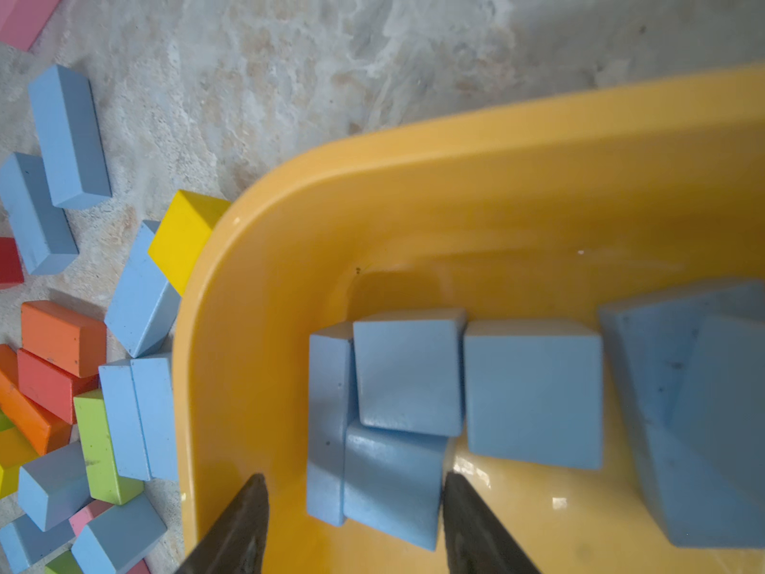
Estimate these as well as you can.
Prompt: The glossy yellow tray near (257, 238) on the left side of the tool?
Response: Yep.

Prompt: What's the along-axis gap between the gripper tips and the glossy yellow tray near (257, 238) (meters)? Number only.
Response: 0.006

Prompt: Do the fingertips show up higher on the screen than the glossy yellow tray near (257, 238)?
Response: Nope.

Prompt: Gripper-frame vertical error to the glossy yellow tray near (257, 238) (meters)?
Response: up 0.068

